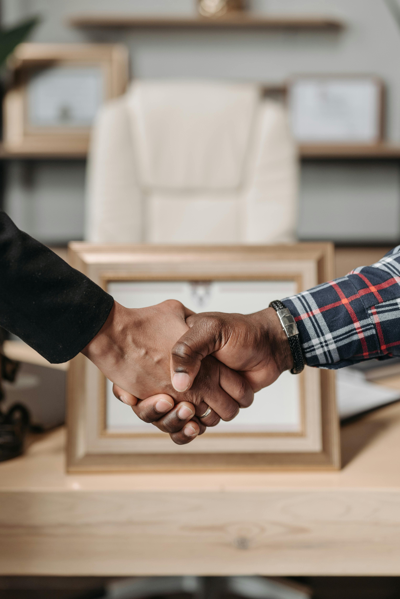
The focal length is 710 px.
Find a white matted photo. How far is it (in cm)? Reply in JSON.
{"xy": [205, 288], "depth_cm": 102.6}
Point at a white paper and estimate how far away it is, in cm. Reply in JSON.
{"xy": [335, 111], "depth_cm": 242.0}
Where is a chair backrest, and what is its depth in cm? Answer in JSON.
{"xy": [192, 166], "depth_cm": 185.8}
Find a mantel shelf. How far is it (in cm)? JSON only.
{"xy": [204, 22], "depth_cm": 232.4}
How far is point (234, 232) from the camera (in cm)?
187.4
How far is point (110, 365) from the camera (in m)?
1.005
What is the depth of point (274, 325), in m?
1.003
